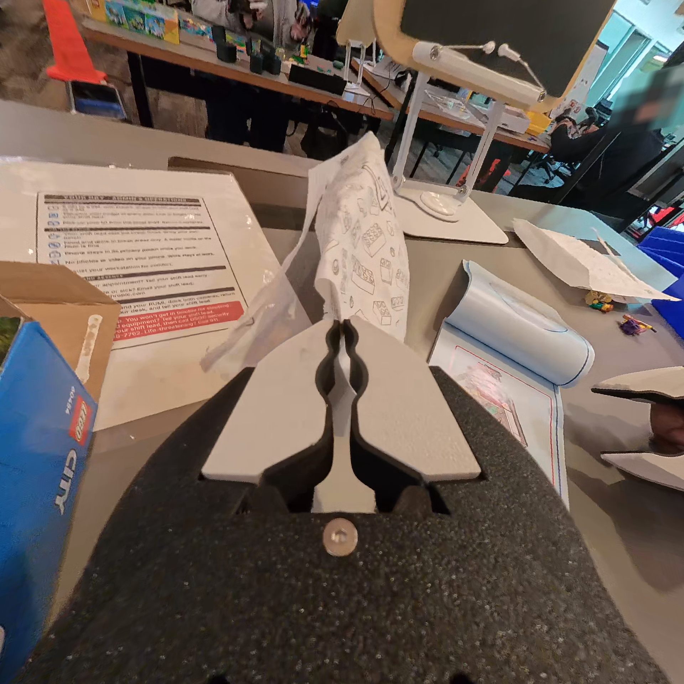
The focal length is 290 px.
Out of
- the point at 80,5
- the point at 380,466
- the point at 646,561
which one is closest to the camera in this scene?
the point at 380,466

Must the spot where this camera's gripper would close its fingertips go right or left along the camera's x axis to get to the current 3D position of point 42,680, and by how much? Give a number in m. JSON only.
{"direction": "left", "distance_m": 0.040}

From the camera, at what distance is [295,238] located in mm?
312

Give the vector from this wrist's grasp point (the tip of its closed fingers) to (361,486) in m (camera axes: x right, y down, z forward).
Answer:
(0.013, 0.099, 0.033)

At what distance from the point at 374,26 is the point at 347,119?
1.360m

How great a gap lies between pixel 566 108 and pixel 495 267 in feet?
9.150

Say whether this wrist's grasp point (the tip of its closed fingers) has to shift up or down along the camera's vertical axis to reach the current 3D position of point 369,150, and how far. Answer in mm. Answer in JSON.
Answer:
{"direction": "up", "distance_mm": 127}

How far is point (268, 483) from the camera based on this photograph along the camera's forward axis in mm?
63

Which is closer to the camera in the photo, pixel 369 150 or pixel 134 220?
pixel 369 150

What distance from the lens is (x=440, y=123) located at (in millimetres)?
1490

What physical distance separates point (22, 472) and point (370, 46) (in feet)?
7.767

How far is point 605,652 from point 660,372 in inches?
10.51

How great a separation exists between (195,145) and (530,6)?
17.11 inches

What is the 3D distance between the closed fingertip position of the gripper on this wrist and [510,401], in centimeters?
19.3

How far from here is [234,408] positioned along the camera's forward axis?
80mm

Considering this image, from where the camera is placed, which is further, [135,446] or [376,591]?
[135,446]

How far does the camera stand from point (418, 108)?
0.382 metres

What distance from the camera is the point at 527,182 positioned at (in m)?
3.940

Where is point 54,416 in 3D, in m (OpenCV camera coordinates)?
(-0.119, 0.031, 0.118)

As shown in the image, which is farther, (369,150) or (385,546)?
(369,150)

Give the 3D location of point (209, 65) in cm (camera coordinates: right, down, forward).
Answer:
(-50.0, -104.1, 108.1)

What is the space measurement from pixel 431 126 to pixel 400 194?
1.516 m

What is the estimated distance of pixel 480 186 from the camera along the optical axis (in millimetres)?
2423

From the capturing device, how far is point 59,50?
80.68 inches

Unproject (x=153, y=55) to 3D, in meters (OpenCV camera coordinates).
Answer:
(-0.672, -1.020, 1.022)

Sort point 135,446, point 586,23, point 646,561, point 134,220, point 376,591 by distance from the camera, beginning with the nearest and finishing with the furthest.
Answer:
1. point 376,591
2. point 135,446
3. point 646,561
4. point 134,220
5. point 586,23

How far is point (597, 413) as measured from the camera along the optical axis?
0.280 metres
